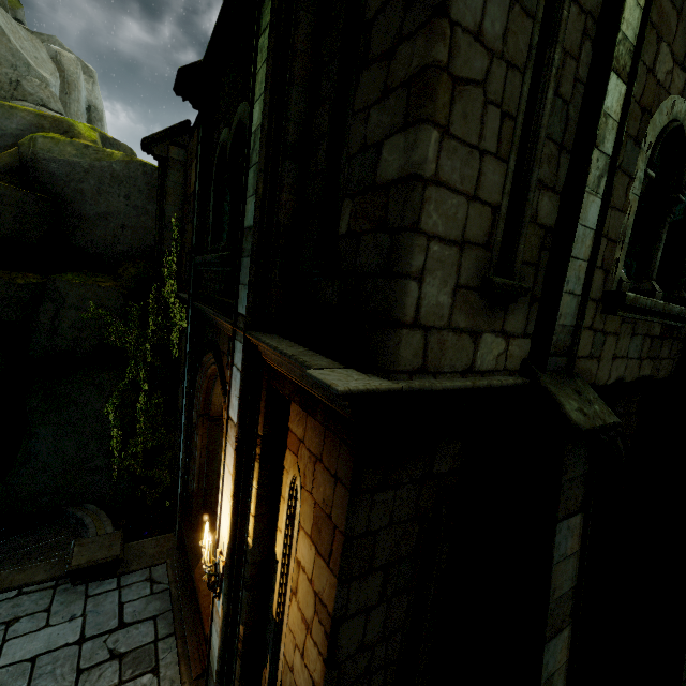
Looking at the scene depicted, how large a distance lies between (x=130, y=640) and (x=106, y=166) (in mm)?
13138

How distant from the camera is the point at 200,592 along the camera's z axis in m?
5.82

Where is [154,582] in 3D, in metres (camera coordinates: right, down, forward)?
(-3.76, 4.79, 6.86)

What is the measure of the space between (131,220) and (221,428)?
916 centimetres

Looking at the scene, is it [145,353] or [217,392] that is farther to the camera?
[145,353]

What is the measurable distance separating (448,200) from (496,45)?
106 cm

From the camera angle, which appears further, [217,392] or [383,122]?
[217,392]

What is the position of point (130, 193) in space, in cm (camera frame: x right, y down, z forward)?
(-735, -516, 1184)

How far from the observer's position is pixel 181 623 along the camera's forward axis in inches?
239

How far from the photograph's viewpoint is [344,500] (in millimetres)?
2789

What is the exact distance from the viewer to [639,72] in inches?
117

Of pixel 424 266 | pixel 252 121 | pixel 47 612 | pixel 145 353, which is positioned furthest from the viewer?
pixel 145 353

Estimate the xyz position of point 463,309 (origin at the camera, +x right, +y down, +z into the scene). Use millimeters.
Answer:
(898, -251, 2555)

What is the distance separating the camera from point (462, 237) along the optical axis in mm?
2418

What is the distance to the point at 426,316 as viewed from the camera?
236 centimetres

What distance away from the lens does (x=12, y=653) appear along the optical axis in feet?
17.5

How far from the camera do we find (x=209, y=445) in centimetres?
707

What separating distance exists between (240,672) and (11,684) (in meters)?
3.69

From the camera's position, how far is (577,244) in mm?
3014

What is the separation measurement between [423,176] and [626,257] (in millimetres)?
12071

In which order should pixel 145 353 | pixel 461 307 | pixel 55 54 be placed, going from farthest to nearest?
1. pixel 55 54
2. pixel 145 353
3. pixel 461 307

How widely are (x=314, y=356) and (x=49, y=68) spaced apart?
26.3 meters

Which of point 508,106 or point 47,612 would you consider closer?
point 508,106
